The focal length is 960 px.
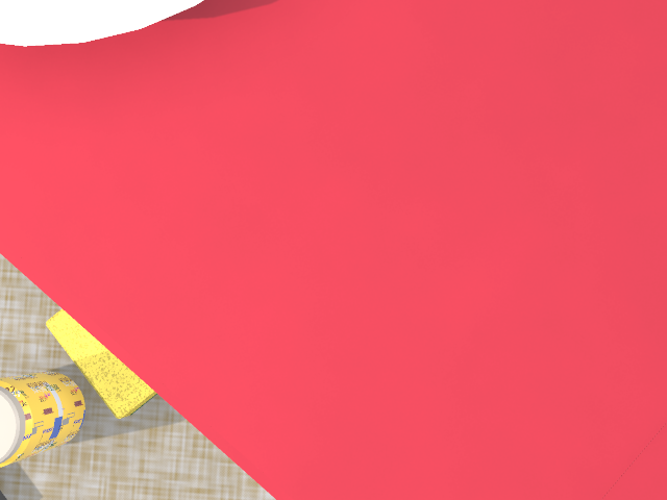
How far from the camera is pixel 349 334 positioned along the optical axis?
0.343m

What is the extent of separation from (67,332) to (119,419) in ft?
0.295

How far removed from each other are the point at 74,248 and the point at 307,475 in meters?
0.118

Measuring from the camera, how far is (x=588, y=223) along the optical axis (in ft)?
1.117

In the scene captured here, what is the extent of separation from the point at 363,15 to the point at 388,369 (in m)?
0.129

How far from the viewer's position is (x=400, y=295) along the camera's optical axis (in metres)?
0.343

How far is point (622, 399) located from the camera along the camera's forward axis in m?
0.335

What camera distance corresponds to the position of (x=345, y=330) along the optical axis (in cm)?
34.3

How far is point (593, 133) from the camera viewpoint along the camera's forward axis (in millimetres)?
343

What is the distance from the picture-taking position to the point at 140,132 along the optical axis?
354 millimetres

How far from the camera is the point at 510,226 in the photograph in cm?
34.2

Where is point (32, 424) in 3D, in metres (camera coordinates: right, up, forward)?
(-0.221, -0.128, 0.704)

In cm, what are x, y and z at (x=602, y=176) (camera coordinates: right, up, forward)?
(9.5, 2.6, 34.1)

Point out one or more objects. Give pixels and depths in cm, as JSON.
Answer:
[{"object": "jar", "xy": [10, 419], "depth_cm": 68.5}]
